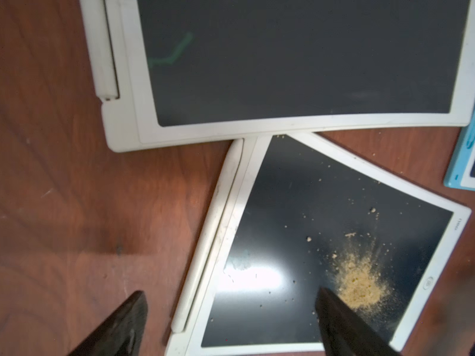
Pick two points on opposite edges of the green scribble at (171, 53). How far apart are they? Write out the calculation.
Actual size ≈ 2.4 cm
Edge pixels: (149, 68), (192, 40)
Apparent size = √((192 - 149)² + (68 - 40)²) = 51 px
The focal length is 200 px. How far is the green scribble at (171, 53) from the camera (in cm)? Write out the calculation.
Depth = focal length · actual size / apparent size = 200 · 2.4 / 51 = 9.4 cm
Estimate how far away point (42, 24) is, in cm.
8.2
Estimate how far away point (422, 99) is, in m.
0.144
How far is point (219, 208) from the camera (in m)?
0.119
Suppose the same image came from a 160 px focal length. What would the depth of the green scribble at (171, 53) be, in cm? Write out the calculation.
Depth = focal length · actual size / apparent size = 160 · 2.4 / 51 = 7.5 cm
